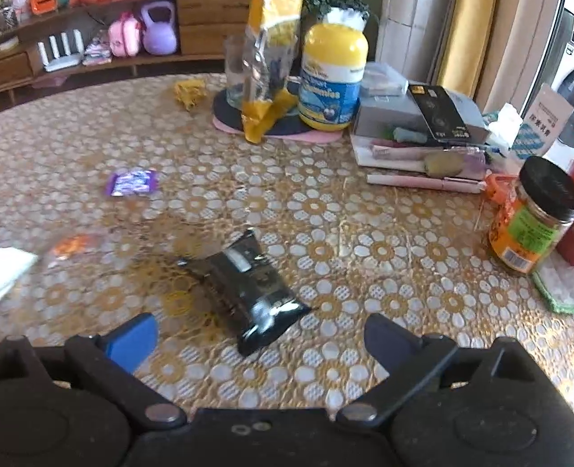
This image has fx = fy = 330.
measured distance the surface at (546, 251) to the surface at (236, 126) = 32.1cm
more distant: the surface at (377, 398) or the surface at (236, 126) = the surface at (236, 126)
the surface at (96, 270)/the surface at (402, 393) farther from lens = the surface at (96, 270)
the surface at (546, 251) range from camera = 21.2cm
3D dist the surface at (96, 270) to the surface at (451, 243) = 28.3cm
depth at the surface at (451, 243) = 26.0cm
